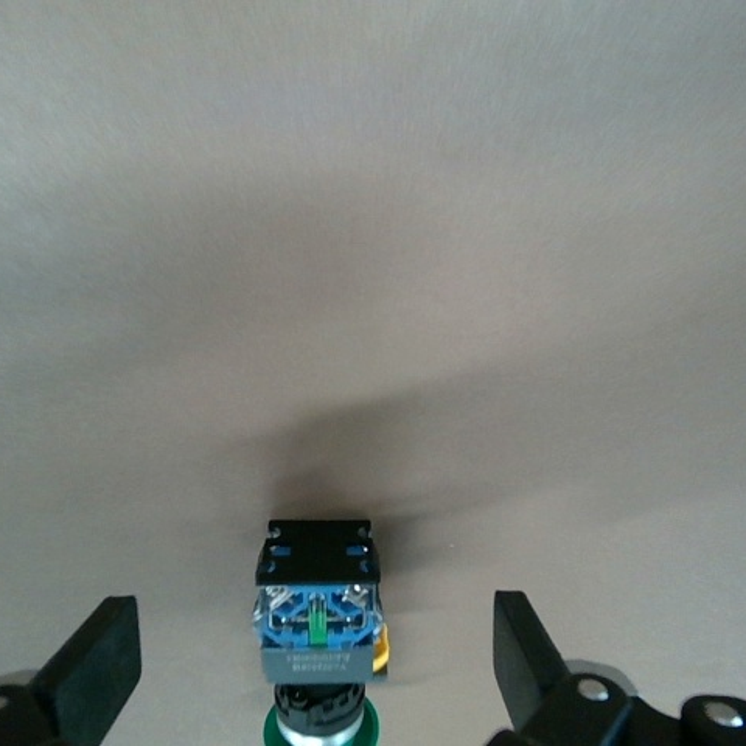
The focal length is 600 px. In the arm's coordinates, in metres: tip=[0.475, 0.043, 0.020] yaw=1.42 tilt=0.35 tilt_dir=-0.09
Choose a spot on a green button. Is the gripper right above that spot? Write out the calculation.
Green button: pixel (317, 622)
Where the gripper would land: (320, 594)
Error right in the image ≈ -0.002 m
Error up in the image ≈ -0.009 m
Image right, in the arm's axes = (cos(yaw), sin(yaw)) = (cos(1.42), sin(1.42)) = (0.150, 0.989)
Image up, in the arm's axes = (-sin(yaw), cos(yaw)) = (-0.989, 0.150)
Move = error right × image right + error up × image up = -0.002 × (0.150, 0.989) + (-0.009) × (-0.989, 0.150) = (0.009, -0.003) m
Goal = tip + move = (0.475, 0.043) + (0.009, -0.003) = (0.484, 0.040) m
Length of the move = √(0.009² + (-0.003)²) = 0.009 m
Lined up (within 0.02 m)? 0.009 < 0.02, so yes
